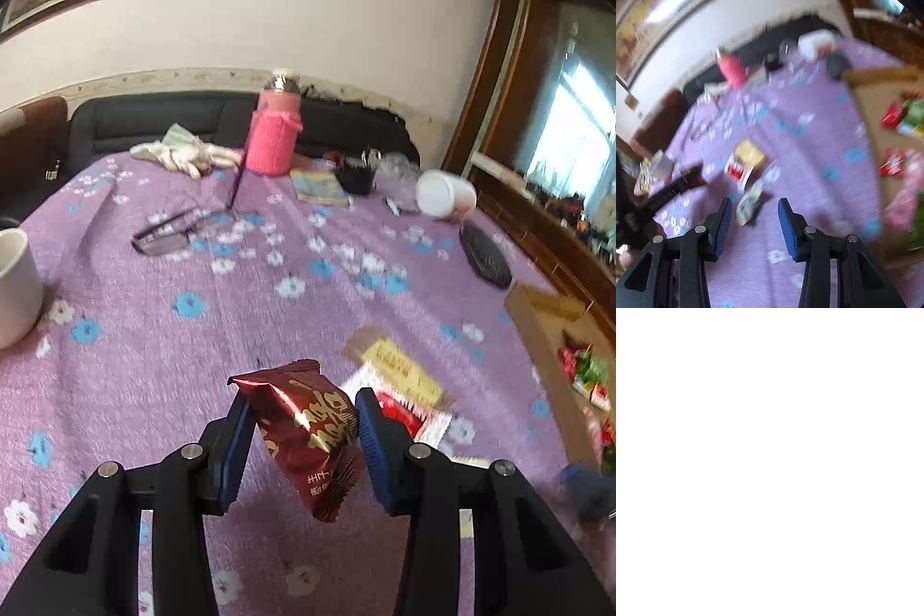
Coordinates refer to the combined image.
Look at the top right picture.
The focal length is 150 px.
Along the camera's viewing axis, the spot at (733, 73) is four hundred seventy-eight millimetres out.
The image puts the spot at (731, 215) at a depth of one hundred ninety-eight millimetres.
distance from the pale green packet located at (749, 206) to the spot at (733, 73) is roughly four hundred ninety millimetres
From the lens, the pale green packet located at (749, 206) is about one hundred eighty millimetres away.
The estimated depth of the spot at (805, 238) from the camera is seventy millimetres.
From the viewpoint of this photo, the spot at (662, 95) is one thousand five hundred sixty-two millimetres away.
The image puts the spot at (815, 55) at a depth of three hundred fifty-three millimetres.
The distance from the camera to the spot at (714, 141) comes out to three hundred forty-nine millimetres.
